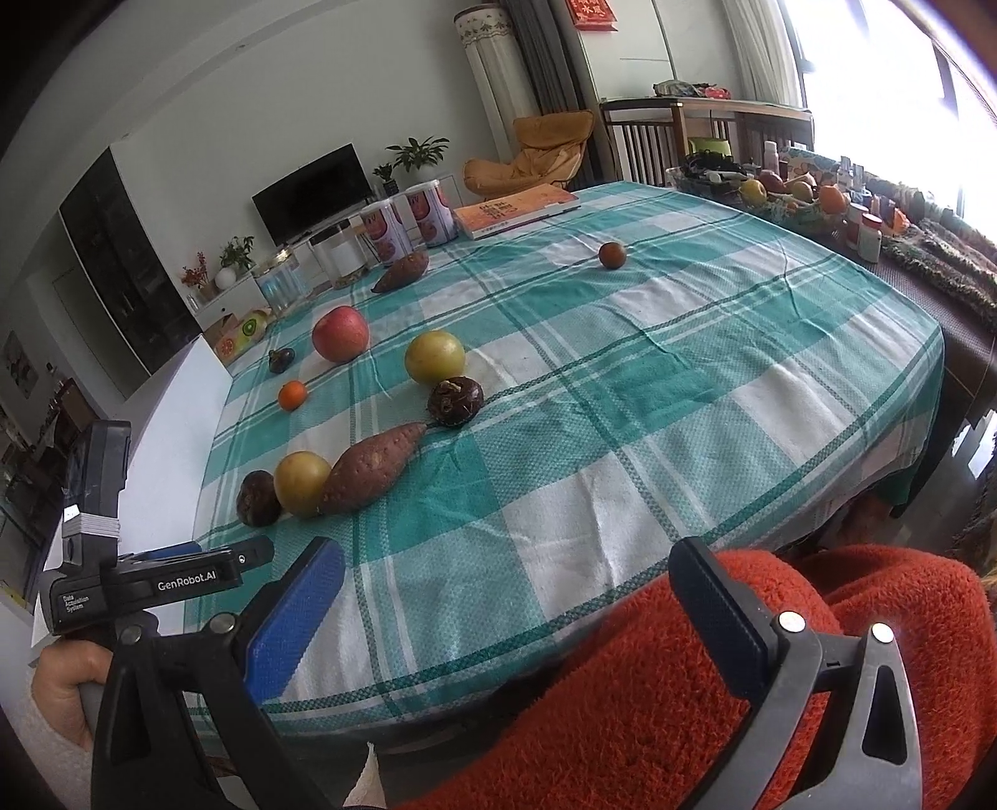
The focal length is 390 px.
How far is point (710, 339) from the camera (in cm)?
27.4
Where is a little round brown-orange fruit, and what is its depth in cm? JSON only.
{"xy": [610, 254], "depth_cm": 38.8}
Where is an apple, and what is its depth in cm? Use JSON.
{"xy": [341, 336], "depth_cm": 38.3}
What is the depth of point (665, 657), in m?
0.11
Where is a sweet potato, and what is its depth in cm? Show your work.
Pixel: (372, 465)
Opposite edges: (351, 446), (391, 486)
Apparent span = √((391 - 351)² + (486 - 446)²) = 57 px
Real span ≈ 3.8 cm
Depth = focal length · real span / apparent span = 390 · 3.8 / 57 = 26.0 cm
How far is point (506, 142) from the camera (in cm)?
226.5
